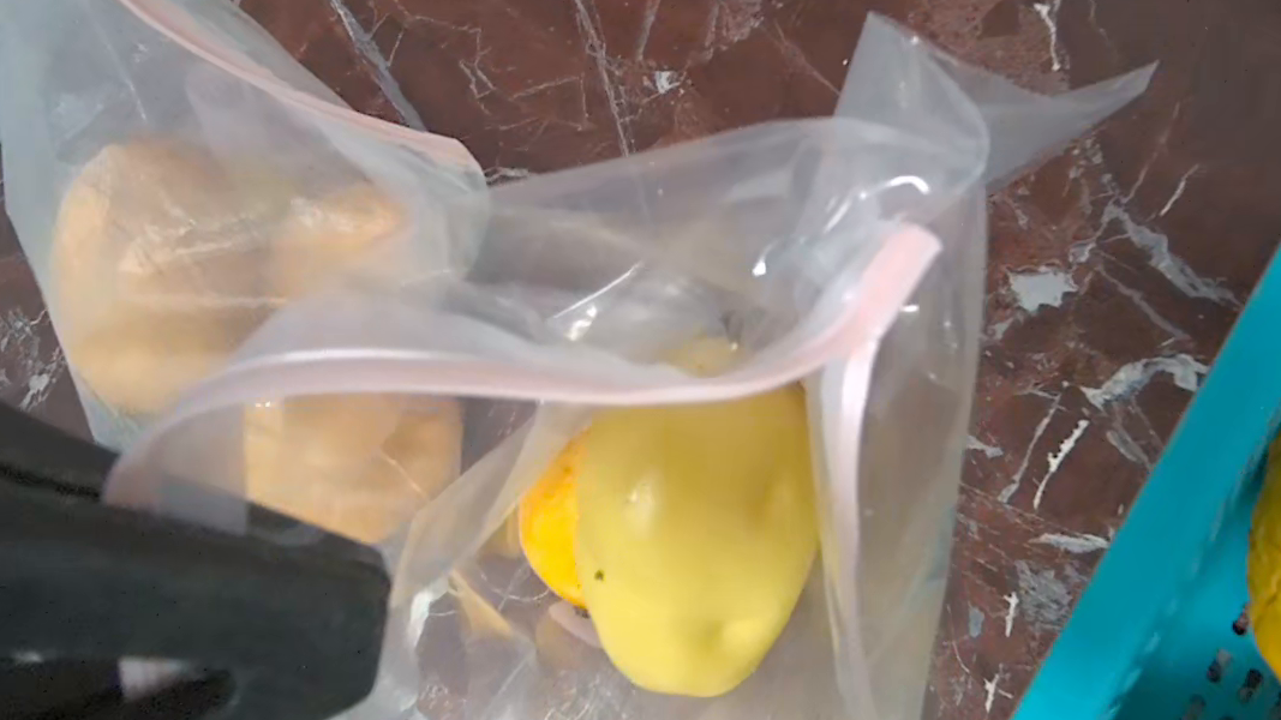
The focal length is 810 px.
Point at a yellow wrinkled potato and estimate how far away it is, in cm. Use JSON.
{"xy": [155, 249], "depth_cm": 25.9}
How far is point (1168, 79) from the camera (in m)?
0.283
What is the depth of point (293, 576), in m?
0.090
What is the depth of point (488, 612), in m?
0.314
